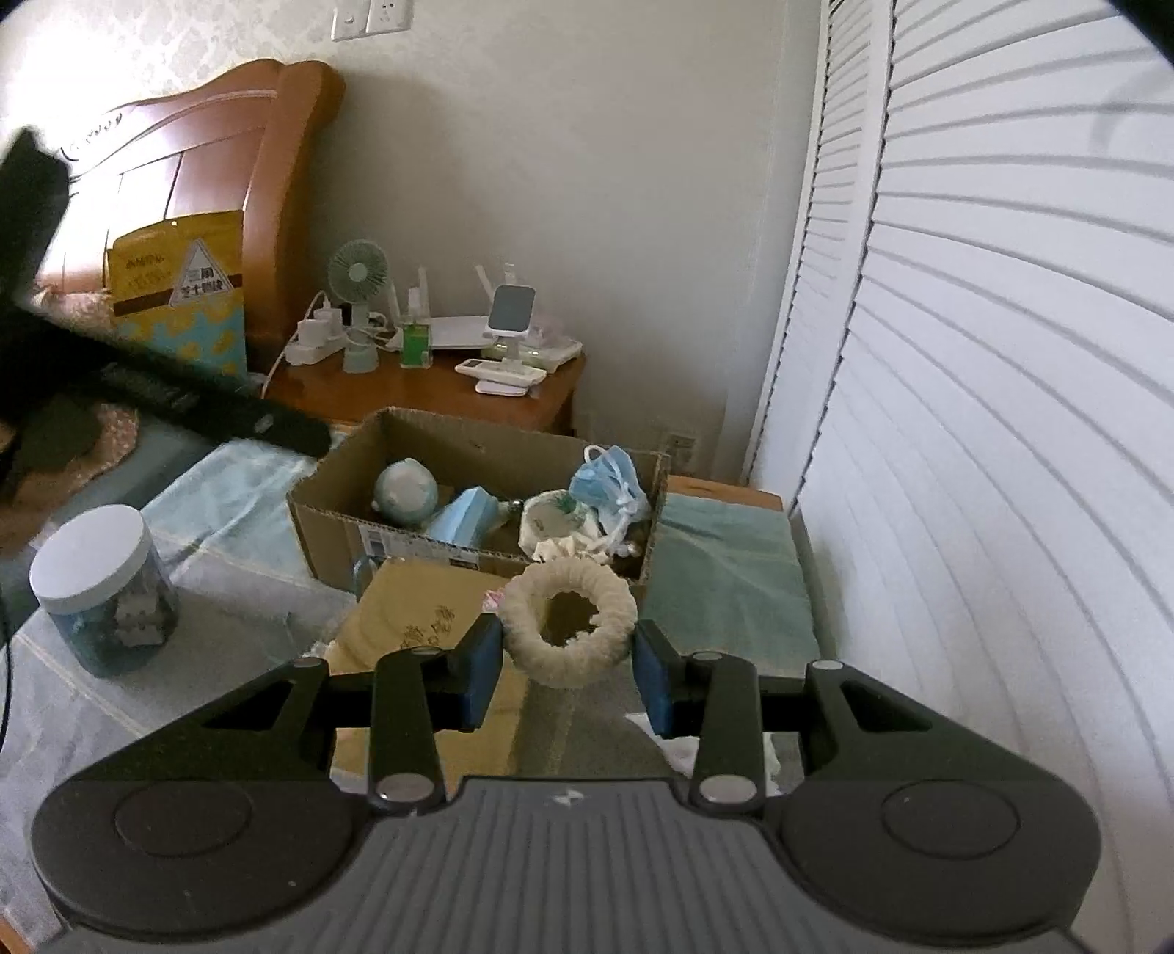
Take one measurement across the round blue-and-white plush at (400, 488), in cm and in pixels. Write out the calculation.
Real size ≈ 4.6 cm
Opposite edges: (380, 473), (432, 513)
Size in pixels = √((432 - 380)² + (513 - 473)²) = 66 px
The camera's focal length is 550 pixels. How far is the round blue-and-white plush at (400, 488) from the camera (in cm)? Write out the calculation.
Distance from the camera = focal length · real size / size in pixels = 550 · 4.6 / 66 = 38.3 cm
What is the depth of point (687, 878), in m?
0.043
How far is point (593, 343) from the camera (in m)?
0.973
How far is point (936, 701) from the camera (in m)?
0.203
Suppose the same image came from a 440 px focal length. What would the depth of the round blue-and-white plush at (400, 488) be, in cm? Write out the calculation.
Distance from the camera = focal length · real size / size in pixels = 440 · 4.6 / 66 = 30.7 cm
